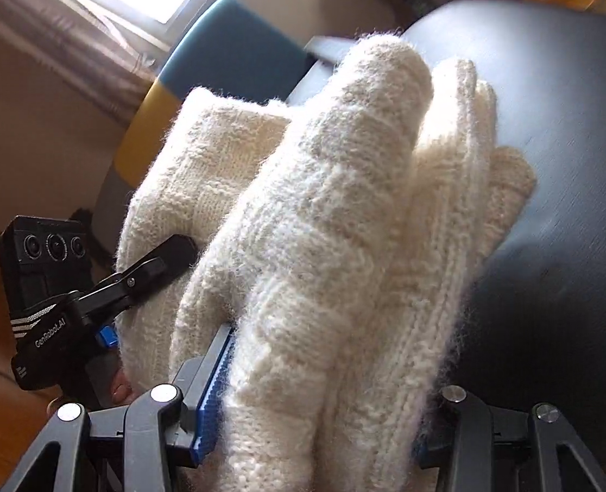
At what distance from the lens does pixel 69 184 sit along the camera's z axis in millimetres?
1363

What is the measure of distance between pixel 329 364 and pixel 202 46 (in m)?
1.154

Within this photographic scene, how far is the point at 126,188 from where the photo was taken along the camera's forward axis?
121.9 centimetres

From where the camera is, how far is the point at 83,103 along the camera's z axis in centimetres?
114.4

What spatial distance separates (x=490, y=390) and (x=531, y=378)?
0.026m

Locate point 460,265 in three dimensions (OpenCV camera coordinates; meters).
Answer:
(0.040, 0.005, 0.077)

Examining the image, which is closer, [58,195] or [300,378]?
[300,378]

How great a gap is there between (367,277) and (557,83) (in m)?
0.266

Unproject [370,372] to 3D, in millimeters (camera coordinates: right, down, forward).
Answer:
(16, 31, 76)

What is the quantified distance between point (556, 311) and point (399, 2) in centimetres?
136.3

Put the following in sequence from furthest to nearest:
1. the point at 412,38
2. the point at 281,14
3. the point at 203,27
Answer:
1. the point at 281,14
2. the point at 203,27
3. the point at 412,38

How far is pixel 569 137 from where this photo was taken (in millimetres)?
173

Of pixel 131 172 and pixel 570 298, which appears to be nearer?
pixel 570 298

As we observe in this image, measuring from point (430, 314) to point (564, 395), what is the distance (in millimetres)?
130

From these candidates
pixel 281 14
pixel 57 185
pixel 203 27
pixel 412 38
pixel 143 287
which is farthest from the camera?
pixel 57 185

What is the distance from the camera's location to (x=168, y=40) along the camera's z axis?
1100 millimetres

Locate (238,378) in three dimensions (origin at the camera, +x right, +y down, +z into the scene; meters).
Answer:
(-0.016, 0.033, 0.078)

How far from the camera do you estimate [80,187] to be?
1386 millimetres

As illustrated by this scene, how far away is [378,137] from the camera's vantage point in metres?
0.077

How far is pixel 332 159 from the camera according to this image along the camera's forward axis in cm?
7.9

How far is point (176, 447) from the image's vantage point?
6.3 cm

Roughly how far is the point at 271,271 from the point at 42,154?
5.841ft

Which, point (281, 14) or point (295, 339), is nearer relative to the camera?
point (295, 339)
